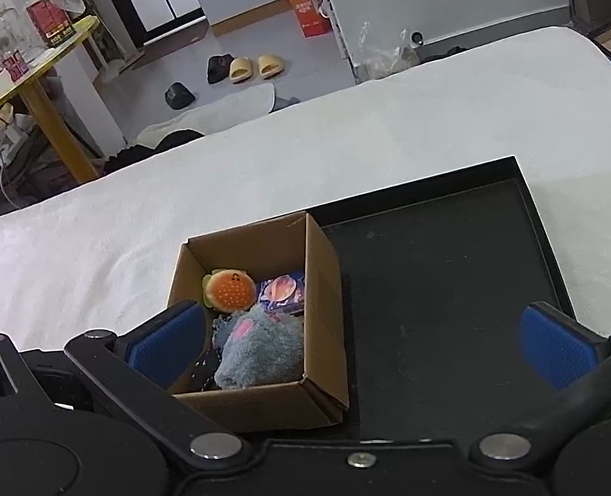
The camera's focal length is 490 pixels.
Point column 316, row 346 — depth?
(A) 75.9 cm
(B) 41.7 cm
(C) 22.9 cm
(D) 12.6 cm
Answer: B
please estimate depth for point column 416, row 153
(A) 163.9 cm
(B) 68.6 cm
(C) 44.3 cm
(D) 106.0 cm
Answer: B
Estimate the camera's range to point column 254, row 234.
(A) 53.7 cm
(B) 90.2 cm
Answer: A
depth of point column 133, row 115
(A) 865.5 cm
(B) 376.2 cm
(C) 248.0 cm
(D) 570.6 cm
Answer: C
Depth reading at point column 10, row 43?
(A) 125.6 cm
(B) 57.1 cm
Answer: A
Give an estimate of the distance between point column 10, row 43 and point column 416, row 153.
(A) 251.3 cm
(B) 134.6 cm
(C) 469.3 cm
Answer: B
between point column 247, row 153 and point column 225, row 414 which is further from camera
(A) point column 225, row 414
(B) point column 247, row 153
Answer: B
Report the point-to-point distance between point column 133, row 115 and point column 254, row 234.
(A) 224.3 cm
(B) 108.9 cm
Answer: A
